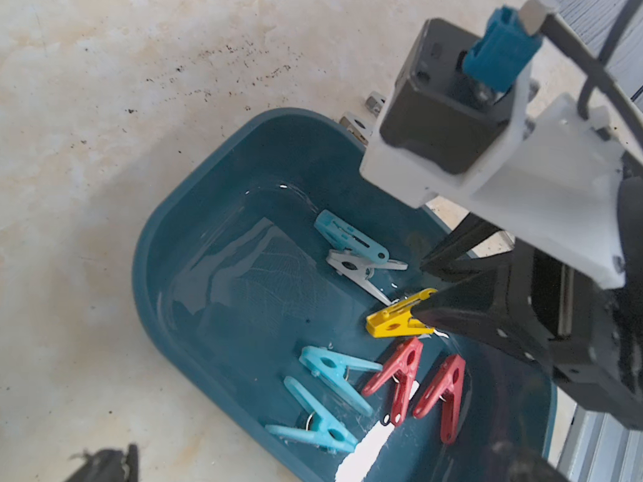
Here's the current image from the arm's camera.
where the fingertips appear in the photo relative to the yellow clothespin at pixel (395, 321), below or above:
below
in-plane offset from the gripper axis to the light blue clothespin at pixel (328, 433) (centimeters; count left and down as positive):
[-1.6, 12.2]
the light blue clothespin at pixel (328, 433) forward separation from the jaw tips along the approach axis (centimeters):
9.9
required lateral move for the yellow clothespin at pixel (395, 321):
right
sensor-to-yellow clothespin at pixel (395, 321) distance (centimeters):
27.9
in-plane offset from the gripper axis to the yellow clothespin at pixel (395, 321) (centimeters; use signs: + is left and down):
[-6.3, 9.5]
